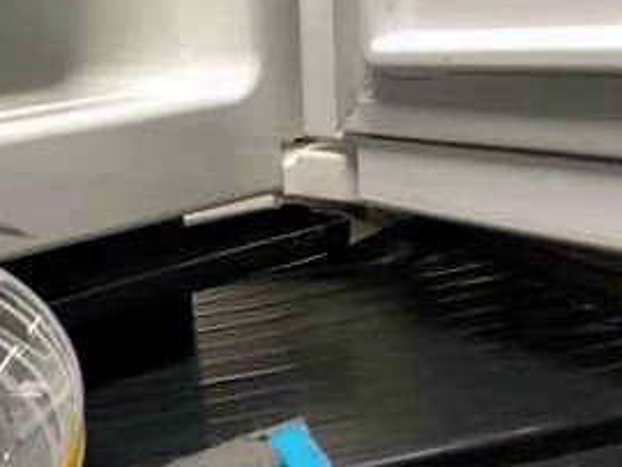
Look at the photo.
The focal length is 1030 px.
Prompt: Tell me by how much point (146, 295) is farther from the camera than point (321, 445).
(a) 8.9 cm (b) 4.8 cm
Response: (b) 4.8 cm

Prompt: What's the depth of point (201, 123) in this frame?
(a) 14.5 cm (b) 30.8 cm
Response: (b) 30.8 cm

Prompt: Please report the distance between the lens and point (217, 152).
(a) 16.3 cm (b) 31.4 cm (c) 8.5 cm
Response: (b) 31.4 cm

